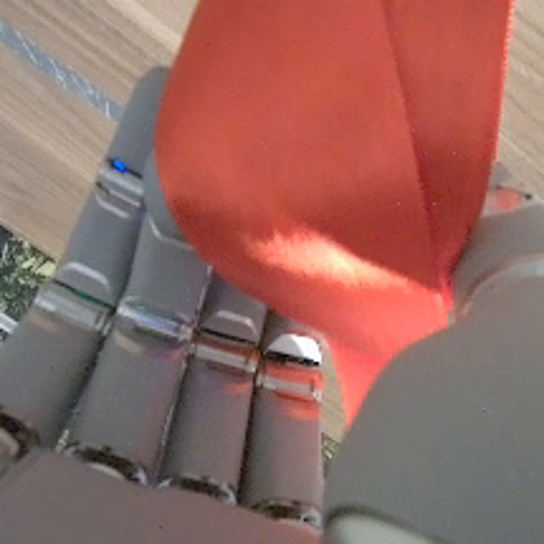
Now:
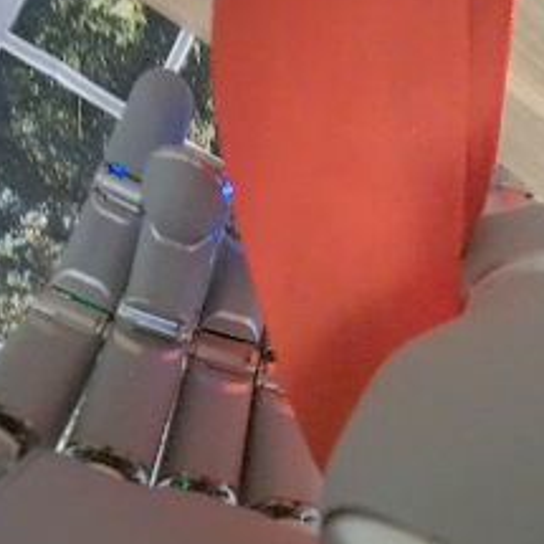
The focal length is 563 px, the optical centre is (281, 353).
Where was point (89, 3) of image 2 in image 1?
[20, 265]
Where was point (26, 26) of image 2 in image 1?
out of view
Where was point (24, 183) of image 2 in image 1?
out of view
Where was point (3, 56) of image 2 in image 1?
out of view
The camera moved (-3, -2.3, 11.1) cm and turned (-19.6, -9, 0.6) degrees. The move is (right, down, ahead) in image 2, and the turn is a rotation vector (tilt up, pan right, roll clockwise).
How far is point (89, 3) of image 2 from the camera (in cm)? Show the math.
In image 1: (20, 265)
Lens distortion: small, but non-square pixels can throw off triangulation
Depth by eye ~ 44.4 cm
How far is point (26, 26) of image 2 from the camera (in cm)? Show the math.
In image 1: out of view, so can't triangulate
Depth by eye ~ 43.2 cm
